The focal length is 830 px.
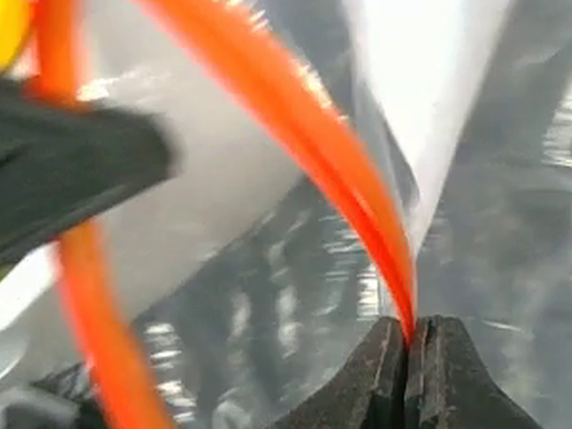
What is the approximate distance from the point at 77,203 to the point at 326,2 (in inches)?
8.08

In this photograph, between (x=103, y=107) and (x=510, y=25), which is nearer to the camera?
(x=103, y=107)

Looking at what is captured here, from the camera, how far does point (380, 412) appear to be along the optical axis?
0.340 ft

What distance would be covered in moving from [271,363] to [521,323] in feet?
0.494

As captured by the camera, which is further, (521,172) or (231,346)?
(231,346)

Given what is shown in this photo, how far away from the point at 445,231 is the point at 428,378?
25.8 cm

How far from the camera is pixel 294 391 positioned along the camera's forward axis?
17.10 inches

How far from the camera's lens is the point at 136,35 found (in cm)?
33.6

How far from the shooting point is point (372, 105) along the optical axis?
15.01 inches

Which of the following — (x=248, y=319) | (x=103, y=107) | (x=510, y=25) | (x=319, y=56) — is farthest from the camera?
(x=248, y=319)

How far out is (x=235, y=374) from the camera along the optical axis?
46.1cm

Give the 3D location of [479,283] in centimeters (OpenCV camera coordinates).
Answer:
(8.5, 3.0, 35.4)

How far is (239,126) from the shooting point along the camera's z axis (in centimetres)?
36.3

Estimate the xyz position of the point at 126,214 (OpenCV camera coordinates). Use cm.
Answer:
(-6.5, 0.0, 37.3)

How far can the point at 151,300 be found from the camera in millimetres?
448

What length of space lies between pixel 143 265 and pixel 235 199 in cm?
5.3

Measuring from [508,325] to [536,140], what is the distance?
0.081 meters

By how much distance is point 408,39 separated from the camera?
365 millimetres

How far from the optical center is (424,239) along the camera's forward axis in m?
0.372

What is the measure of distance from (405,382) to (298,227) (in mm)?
294

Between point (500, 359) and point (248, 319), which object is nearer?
point (500, 359)

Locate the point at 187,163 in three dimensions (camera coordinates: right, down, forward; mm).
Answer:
(-40, -22, 368)

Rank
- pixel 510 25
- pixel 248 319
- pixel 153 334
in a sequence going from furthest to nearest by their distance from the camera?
pixel 153 334 > pixel 248 319 > pixel 510 25
